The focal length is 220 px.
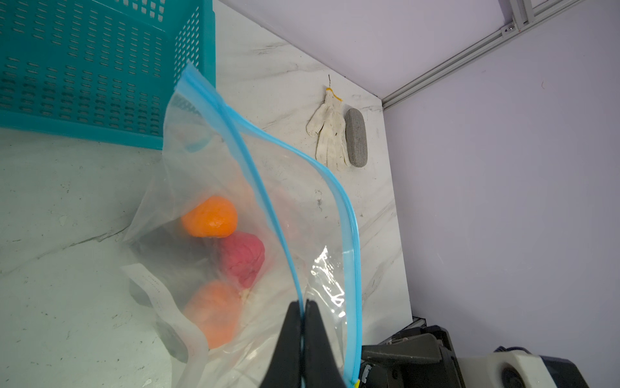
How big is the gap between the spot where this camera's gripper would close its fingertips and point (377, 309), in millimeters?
564

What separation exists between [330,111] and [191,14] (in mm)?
353

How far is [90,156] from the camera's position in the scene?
0.276 m

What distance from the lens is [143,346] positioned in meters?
0.273

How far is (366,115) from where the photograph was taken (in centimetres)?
71.8

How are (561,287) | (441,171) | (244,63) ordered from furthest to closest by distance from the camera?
(441,171) → (561,287) → (244,63)

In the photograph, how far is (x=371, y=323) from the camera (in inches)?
21.40

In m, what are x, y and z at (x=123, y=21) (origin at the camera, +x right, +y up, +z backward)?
(-0.271, 0.237, -0.326)

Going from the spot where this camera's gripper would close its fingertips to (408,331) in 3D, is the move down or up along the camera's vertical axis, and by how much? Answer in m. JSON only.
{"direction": "down", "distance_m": 0.097}

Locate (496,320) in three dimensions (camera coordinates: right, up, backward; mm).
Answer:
(501, -315, -566)

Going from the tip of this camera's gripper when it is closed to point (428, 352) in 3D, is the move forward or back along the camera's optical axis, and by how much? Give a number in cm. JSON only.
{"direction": "forward", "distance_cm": 10.7}

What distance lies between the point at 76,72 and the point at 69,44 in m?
0.035

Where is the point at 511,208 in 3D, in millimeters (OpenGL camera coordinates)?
(534, -42, -560)

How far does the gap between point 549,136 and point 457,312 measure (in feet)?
1.594

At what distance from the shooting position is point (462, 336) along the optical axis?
619 millimetres

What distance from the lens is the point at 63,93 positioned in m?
0.269

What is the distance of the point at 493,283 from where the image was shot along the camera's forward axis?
57.6cm

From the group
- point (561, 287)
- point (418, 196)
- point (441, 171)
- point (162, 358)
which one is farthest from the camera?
point (418, 196)

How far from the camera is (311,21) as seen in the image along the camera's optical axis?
532mm

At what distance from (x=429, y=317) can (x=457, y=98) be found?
0.642m

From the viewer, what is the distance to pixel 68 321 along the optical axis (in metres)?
0.239

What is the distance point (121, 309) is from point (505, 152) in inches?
33.52

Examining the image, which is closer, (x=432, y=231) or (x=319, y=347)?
(x=319, y=347)

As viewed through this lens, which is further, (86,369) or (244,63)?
(244,63)

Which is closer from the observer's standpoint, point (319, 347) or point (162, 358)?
point (319, 347)

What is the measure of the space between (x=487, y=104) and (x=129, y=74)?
2.726ft

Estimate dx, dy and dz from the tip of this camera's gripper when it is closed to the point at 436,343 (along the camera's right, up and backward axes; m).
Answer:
(0.128, -0.087, -0.116)
